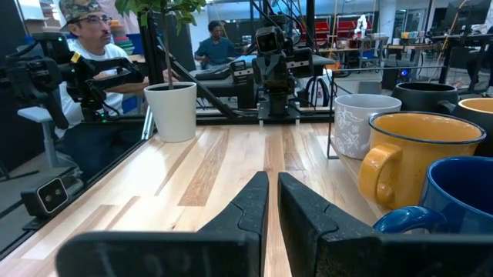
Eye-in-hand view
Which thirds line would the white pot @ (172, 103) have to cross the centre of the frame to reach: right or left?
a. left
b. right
b
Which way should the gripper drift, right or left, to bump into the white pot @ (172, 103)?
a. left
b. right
a
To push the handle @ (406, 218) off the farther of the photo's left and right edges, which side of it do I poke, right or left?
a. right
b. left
a
